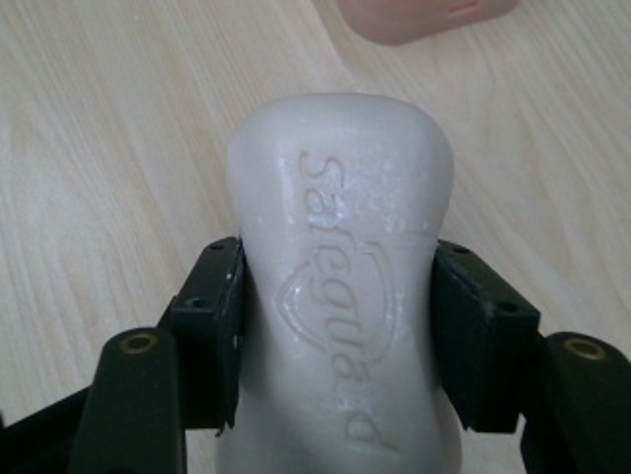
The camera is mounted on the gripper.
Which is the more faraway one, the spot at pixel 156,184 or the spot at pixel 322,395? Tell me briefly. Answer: The spot at pixel 156,184 lies farther out.
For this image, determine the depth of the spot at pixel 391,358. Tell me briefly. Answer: Roughly 6.7 cm.
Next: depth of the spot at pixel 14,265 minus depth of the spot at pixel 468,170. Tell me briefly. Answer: -2.6 cm, approximately.
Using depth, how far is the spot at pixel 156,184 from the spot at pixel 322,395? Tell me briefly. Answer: I get 12.4 cm.
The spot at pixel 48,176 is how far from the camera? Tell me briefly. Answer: Depth: 15.9 cm.
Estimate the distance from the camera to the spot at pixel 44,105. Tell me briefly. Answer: Looks like 16.5 cm.
